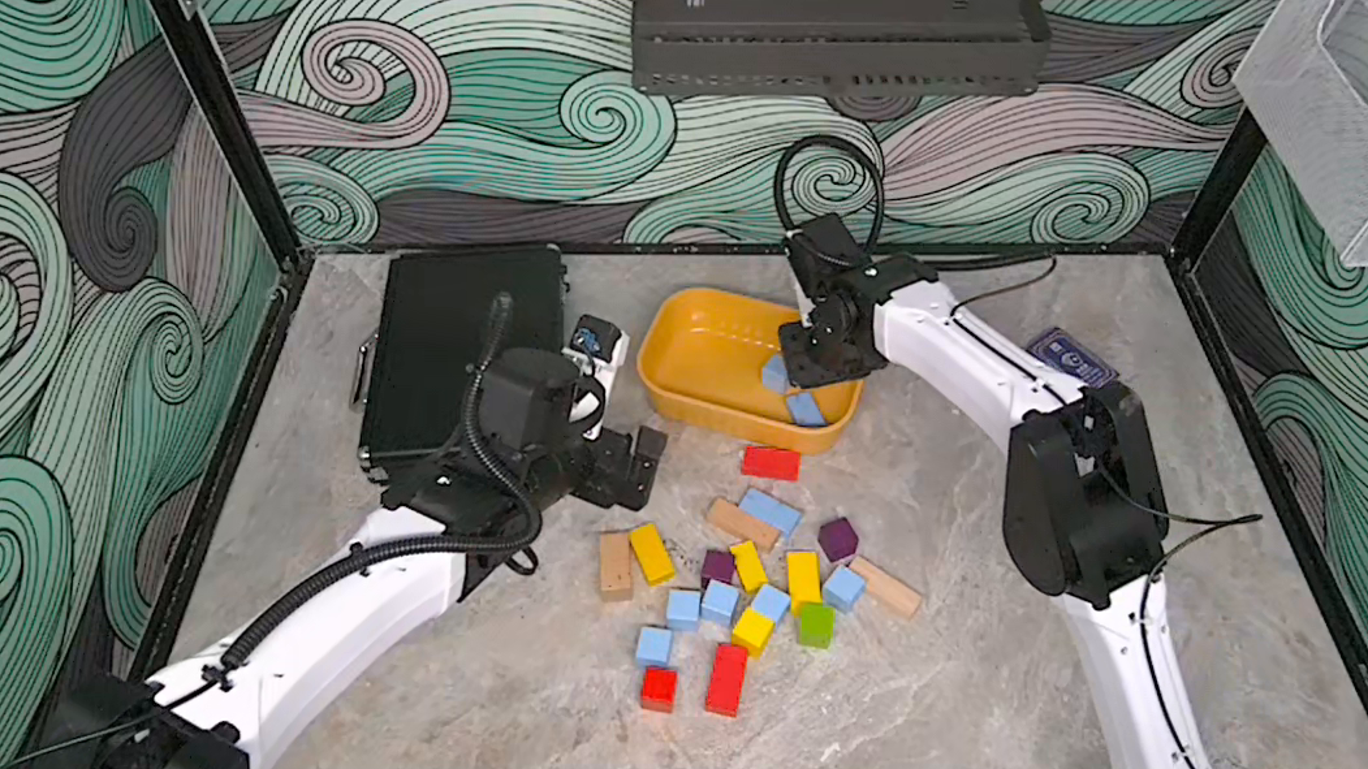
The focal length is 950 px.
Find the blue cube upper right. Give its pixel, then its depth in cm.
(845, 587), 91.6 cm
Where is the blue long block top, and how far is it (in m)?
(771, 509), 0.983 m
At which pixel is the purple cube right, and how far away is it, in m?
(837, 539), 0.951 m
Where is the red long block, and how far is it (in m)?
(725, 678), 0.874 m
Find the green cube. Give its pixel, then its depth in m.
(815, 626), 0.916 m
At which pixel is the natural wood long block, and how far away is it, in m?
(888, 587), 0.927 m
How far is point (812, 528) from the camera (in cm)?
97.0
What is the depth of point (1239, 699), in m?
0.868
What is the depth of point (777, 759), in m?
0.833
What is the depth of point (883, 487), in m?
1.017
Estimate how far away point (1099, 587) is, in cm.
62.6
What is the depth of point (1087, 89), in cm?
110.1
